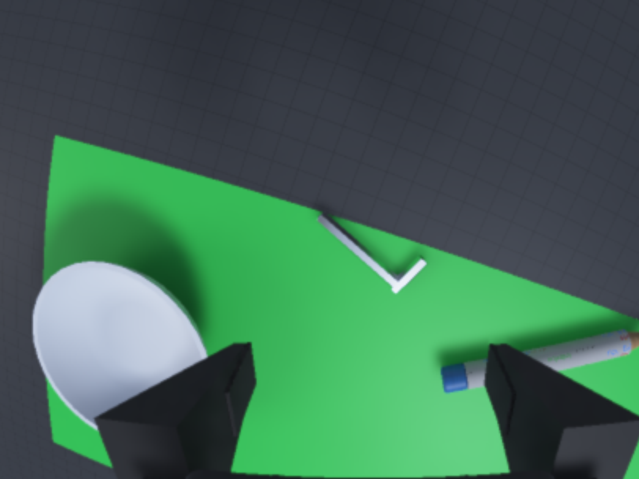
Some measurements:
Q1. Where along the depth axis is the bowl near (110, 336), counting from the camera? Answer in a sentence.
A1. From the viewpoint of this photo, the bowl near (110, 336) is 24 cm away.

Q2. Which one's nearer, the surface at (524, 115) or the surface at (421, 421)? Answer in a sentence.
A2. Measured from the camera, the closer of the surface at (524, 115) and the surface at (421, 421) is the surface at (524, 115).

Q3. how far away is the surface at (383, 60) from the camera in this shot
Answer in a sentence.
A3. Relative to the camera, the surface at (383, 60) sits at a depth of 19 cm.

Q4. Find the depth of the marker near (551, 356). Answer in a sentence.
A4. Along the camera's viewing axis, the marker near (551, 356) is 21 cm out.

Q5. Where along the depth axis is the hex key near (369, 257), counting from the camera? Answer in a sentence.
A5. The range from the camera to the hex key near (369, 257) is 21 cm.

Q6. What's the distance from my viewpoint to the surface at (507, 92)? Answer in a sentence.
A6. The z-distance from the camera to the surface at (507, 92) is 19 cm.

